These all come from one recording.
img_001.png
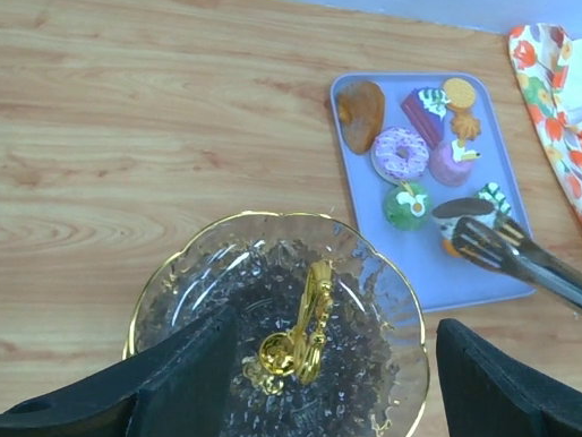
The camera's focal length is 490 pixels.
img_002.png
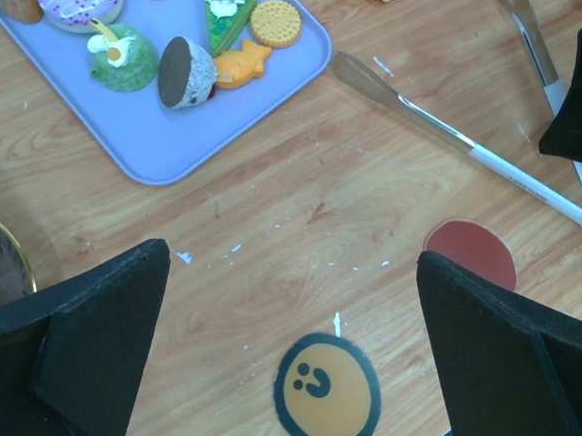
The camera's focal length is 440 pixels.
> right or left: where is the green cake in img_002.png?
left
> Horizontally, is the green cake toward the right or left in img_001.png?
right
